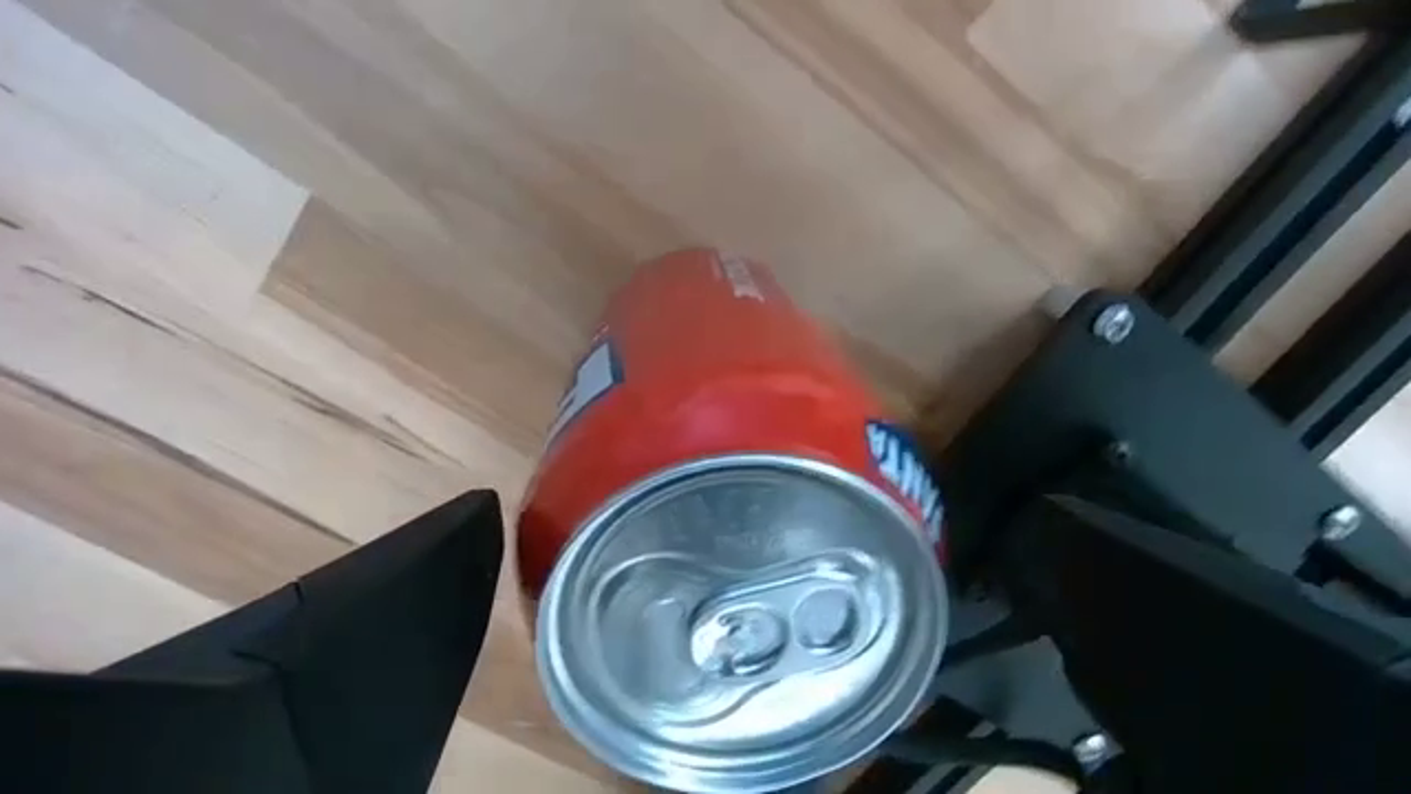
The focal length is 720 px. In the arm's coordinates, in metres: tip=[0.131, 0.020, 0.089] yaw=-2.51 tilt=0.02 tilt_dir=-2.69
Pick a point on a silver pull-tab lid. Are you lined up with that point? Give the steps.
Silver pull-tab lid: pixel (739, 585)
Where the gripper would land: (789, 518)
Gap right in the image: about -0.008 m
Gap up in the image: about -0.004 m
Image right, in the arm's axes = (cos(yaw), sin(yaw)) = (cos(-2.51), sin(-2.51)) = (-0.807, -0.590)
Image up, in the arm's axes = (-sin(yaw), cos(yaw)) = (0.590, -0.807)
Move = gap right * image right + gap up * image up = -0.008 * (-0.807, -0.590) + (-0.004) * (0.590, -0.807) = (0.004, 0.008) m
Goal = tip + move = (0.131, 0.020) + (0.004, 0.008) = (0.135, 0.028) m
Distance to move = sqrt(0.004^2 + 0.008^2) = 0.009 m
Lined up (within 0.02 m)? 0.009 < 0.02, so yes
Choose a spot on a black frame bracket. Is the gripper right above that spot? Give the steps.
Black frame bracket: pixel (1202, 477)
Where the gripper would land: (789, 518)
Gap right in the image: about 0.131 m
Gap up in the image: about -0.038 m, ignoring height (the point only appears above the landing spot because of the viewpoint)
Image right, in the arm's axes = (cos(yaw), sin(yaw)) = (cos(-2.51), sin(-2.51)) = (-0.807, -0.590)
Image up, in the arm's axes = (-sin(yaw), cos(yaw)) = (0.590, -0.807)
Move = gap right * image right + gap up * image up = 0.131 * (-0.807, -0.590) + (-0.038) * (0.590, -0.807) = (-0.128, -0.047) m
Goal = tip + move = (0.131, 0.020) + (-0.128, -0.047) = (0.003, -0.027) m
Distance to move = sqrt((-0.128)^2 + (-0.047)^2) = 0.136 m
Lined up (within 0.02 m)? 0.136 >= 0.02, so no
